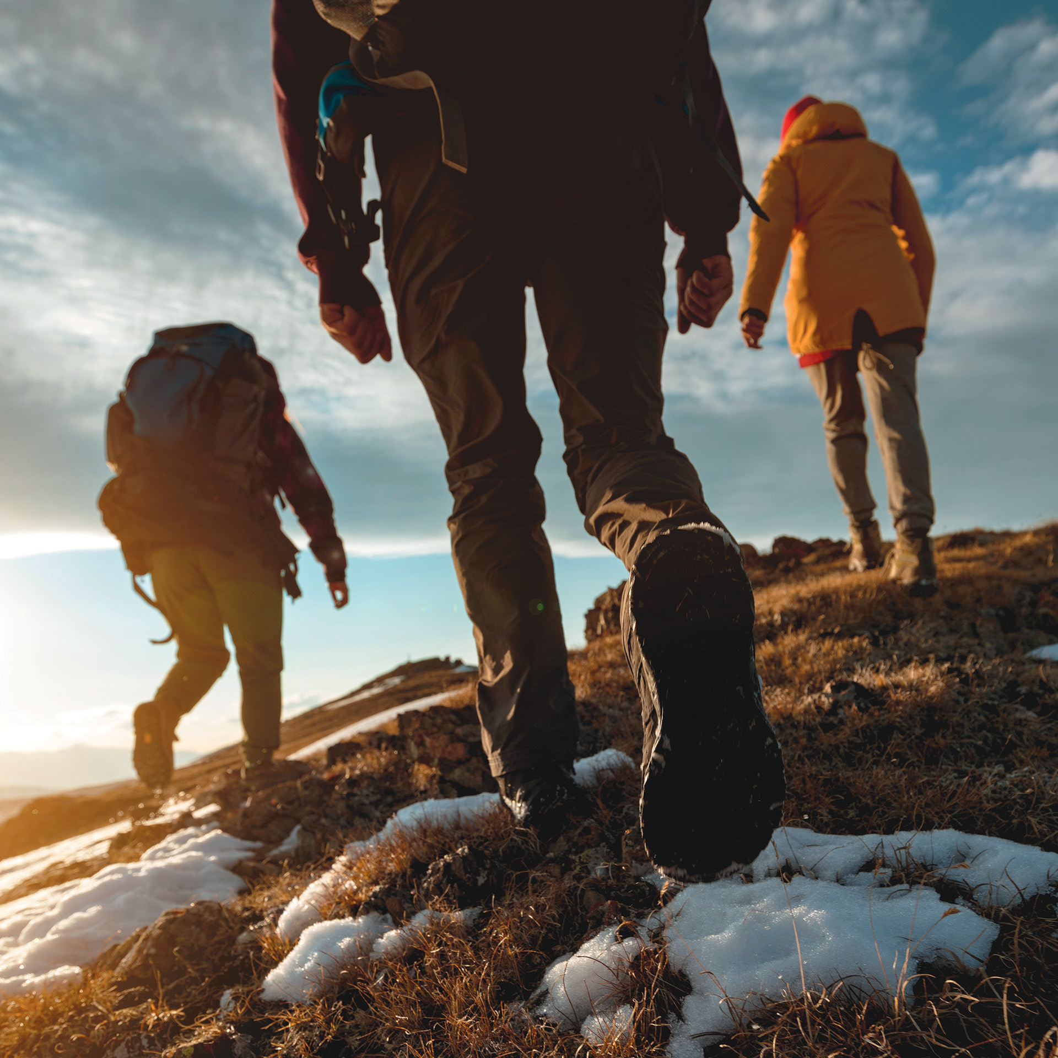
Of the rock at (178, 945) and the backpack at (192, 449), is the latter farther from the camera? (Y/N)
Y.
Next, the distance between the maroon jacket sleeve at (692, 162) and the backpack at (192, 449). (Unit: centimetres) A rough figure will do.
149 centimetres or so.
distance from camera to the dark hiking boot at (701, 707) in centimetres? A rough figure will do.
I'd say 64 centimetres.
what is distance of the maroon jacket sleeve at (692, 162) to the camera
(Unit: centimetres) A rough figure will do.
It's roughly 96 centimetres from the lens.
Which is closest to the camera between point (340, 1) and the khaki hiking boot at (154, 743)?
Point (340, 1) is in front.
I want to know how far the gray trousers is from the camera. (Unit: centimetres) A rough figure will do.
The camera is 185 centimetres from the gray trousers.
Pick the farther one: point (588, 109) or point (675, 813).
I'd go with point (588, 109).
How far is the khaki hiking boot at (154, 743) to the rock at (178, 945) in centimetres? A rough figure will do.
Approximately 106 centimetres.
